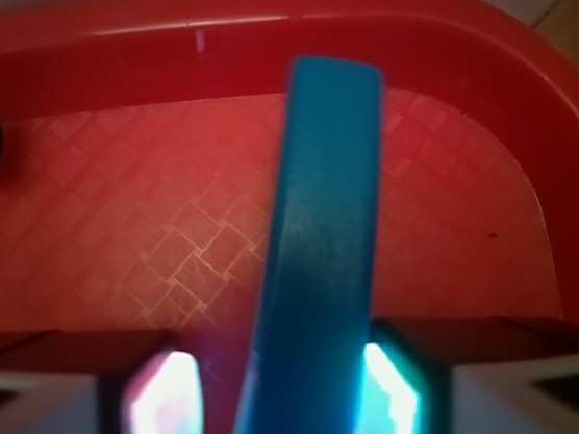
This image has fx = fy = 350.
[request] Compute the norm of the vector from the surface at column 71, row 307 to the blue block at column 322, row 255. Answer in inches.
[reply] 2.1 inches
[request] Guess how far the blue block at column 322, row 255 is from the lens. Answer in inches.
[reply] 2.6 inches
[request] I'm wondering how far the surface at column 147, row 5 is from the surface at column 432, row 307. Answer in inches.
[reply] 3.5 inches
